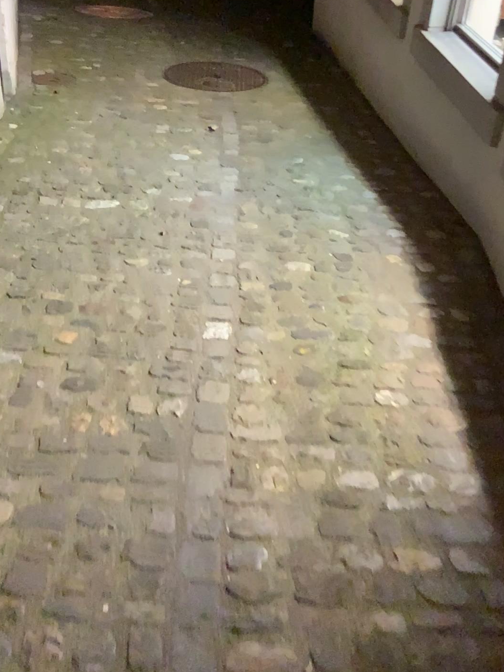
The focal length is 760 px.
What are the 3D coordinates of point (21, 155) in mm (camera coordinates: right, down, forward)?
(-1062, -831, 3463)

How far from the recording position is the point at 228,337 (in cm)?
227

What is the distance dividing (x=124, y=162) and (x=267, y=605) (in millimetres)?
2464

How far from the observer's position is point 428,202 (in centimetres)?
327

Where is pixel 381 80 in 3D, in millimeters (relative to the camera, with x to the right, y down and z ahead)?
(752, -1479, 4282)

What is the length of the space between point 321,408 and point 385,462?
25 cm

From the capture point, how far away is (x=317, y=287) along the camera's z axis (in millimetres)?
2547

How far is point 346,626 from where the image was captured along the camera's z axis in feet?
4.72

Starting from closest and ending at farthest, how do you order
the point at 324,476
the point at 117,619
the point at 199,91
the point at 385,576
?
the point at 117,619 < the point at 385,576 < the point at 324,476 < the point at 199,91

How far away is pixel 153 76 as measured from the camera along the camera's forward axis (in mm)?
4830

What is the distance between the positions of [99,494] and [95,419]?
0.27 m

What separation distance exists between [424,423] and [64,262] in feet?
4.49

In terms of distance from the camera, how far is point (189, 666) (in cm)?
137

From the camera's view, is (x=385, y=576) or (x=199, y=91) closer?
(x=385, y=576)

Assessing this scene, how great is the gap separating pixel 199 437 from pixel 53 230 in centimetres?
130

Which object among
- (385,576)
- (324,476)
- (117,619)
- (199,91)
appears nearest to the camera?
(117,619)

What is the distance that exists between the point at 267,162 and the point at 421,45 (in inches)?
36.9

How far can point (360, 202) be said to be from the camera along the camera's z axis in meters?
3.23

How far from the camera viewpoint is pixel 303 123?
419cm

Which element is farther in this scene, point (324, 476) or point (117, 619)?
point (324, 476)

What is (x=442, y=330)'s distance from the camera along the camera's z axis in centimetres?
233

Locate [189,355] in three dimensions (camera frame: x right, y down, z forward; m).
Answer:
(-0.18, 0.06, 2.18)

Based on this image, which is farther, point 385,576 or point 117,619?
point 385,576
